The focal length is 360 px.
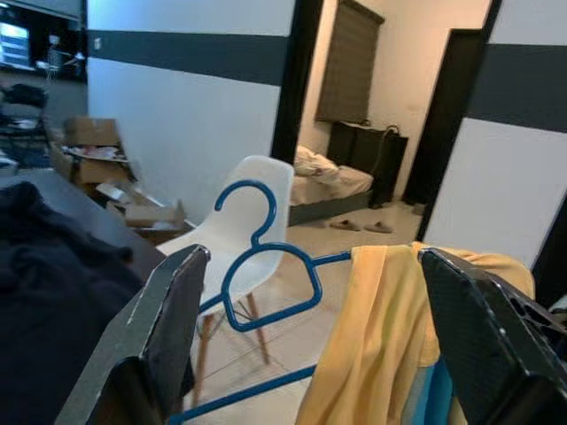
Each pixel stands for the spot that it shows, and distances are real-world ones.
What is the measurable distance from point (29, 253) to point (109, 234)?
10.77 inches

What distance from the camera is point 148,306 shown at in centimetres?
7.6

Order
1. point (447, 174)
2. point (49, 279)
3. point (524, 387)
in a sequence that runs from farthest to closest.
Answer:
point (447, 174) → point (49, 279) → point (524, 387)

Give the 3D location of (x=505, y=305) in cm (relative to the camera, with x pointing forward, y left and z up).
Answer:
(7.8, -4.8, -2.0)

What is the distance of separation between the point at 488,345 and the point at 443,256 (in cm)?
3.2

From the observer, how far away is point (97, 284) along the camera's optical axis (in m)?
0.460

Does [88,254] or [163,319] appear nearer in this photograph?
[163,319]

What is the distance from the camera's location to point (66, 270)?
441mm

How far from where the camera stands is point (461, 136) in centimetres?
125.8

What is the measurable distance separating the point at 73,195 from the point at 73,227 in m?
0.354

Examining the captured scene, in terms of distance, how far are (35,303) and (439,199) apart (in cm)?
124.8

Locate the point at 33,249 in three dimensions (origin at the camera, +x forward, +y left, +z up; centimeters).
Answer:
(45.9, 32.2, -4.8)

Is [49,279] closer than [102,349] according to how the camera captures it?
No

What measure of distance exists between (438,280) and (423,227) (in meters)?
1.361

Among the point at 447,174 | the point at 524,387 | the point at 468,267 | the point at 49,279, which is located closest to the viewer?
the point at 524,387

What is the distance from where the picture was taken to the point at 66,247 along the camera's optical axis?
1.663 ft

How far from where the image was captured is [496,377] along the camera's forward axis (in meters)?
0.071

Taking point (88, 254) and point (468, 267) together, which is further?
point (88, 254)

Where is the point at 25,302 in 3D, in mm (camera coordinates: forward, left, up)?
(399, 288, -101)

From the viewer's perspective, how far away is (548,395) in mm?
64

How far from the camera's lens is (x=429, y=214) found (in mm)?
1353

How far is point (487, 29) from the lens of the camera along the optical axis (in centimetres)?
120.3
